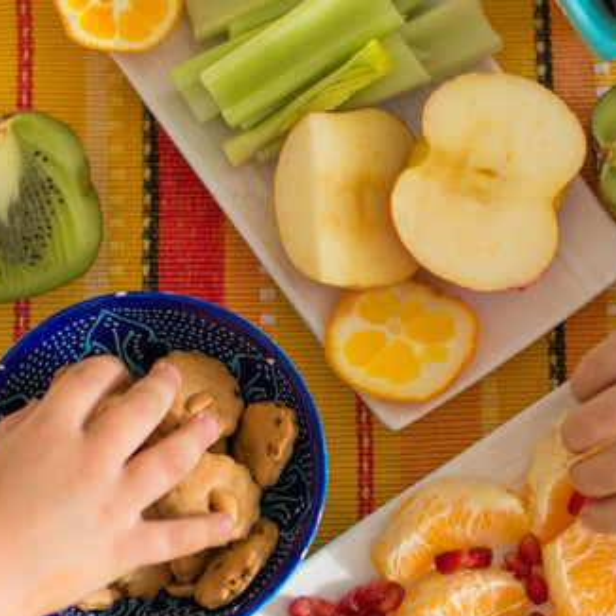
Give the 3D distance separating the white rectangular plate at (x=314, y=303) and the sliced apple at (x=488, y=180).
7.2cm.
Estimate the distance that separates the kiwi half at (x=10, y=206) and the celery stick at (x=312, y=101).
10.9cm.
How wide is the sliced apple at (x=488, y=180), so I know how far to open the claw?
7.1cm.
Would the white rectangular plate at (x=314, y=303) go between two walls 20cm apart? Reply YES or NO.
YES.
I want to know how far the sliced apple at (x=488, y=180) is from the camera.
67.2cm.
